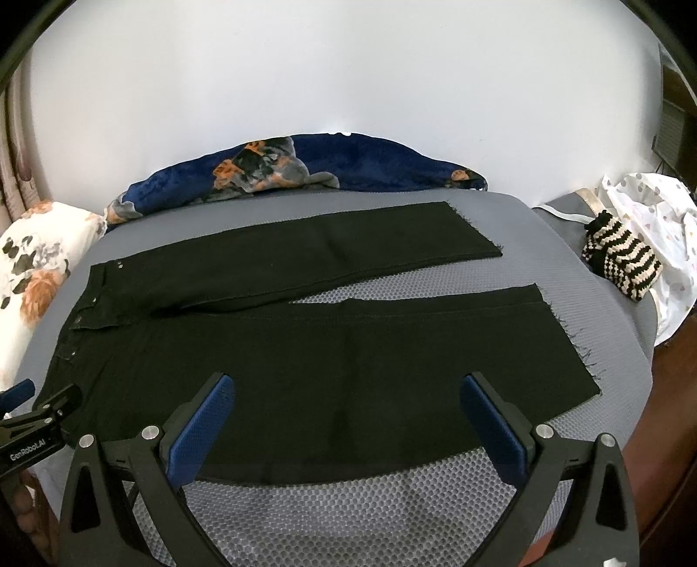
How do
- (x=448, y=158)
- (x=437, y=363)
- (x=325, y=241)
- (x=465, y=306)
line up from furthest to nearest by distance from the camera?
(x=448, y=158) > (x=325, y=241) > (x=465, y=306) > (x=437, y=363)

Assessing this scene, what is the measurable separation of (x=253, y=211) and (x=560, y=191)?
95.1cm

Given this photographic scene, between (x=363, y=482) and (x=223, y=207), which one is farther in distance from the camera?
(x=223, y=207)

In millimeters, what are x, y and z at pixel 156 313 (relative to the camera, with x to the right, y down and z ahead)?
(-257, 23, 293)

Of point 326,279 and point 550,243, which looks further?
point 550,243

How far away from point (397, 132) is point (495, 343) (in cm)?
54.2

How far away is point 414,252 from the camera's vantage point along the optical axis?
0.398m

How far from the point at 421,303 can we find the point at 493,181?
0.579 m

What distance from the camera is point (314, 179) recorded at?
1.769 ft

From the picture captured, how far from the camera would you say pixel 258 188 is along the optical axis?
54.7 centimetres

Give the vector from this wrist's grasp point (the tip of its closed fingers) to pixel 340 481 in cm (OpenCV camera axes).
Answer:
(-0.8, 11.7, 5.6)

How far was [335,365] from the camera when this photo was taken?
265mm

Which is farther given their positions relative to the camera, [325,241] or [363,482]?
[325,241]

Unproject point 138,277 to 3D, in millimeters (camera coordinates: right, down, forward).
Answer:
(-356, -32, 353)

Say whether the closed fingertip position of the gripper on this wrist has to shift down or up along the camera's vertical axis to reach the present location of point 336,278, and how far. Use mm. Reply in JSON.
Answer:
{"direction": "up", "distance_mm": 61}

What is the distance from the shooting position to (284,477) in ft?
0.607

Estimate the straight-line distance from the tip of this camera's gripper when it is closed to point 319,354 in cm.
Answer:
15.0

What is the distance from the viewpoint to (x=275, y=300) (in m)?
0.326

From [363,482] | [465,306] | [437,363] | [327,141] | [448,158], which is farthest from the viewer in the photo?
[448,158]

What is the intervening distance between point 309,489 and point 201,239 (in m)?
0.437

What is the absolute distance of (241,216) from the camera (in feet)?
1.631

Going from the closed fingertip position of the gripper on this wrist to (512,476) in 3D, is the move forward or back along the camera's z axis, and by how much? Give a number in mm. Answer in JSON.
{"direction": "back", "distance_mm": 70}

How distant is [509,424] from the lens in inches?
2.75

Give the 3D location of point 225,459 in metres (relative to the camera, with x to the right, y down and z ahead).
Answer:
(-0.111, 0.146, 0.191)

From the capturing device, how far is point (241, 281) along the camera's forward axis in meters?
0.347

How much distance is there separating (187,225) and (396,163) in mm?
477

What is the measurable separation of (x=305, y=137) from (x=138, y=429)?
1.984 feet
